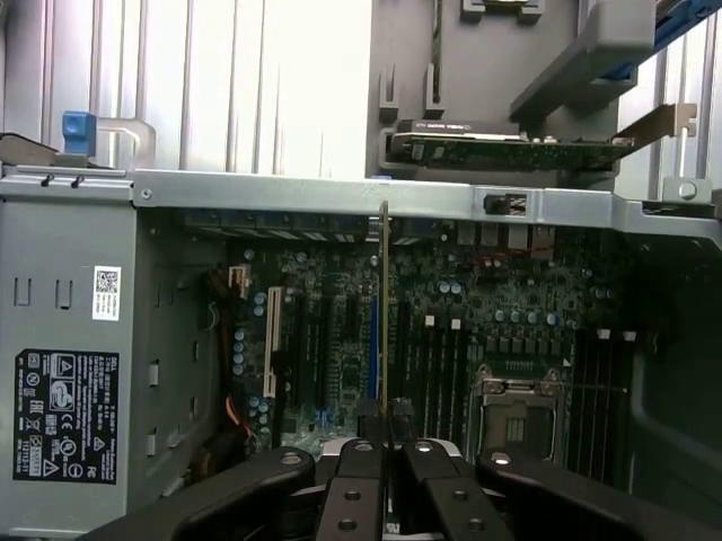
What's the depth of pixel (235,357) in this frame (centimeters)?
34.9 cm
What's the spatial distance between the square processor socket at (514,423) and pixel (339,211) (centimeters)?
24.9 cm
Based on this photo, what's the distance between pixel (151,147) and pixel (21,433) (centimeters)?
15.7 cm
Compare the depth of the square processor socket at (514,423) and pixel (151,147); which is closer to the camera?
Pixel (151,147)
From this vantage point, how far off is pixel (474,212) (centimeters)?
20.4 cm
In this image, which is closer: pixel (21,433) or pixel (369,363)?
Pixel (21,433)
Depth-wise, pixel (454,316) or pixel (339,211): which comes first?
Pixel (339,211)
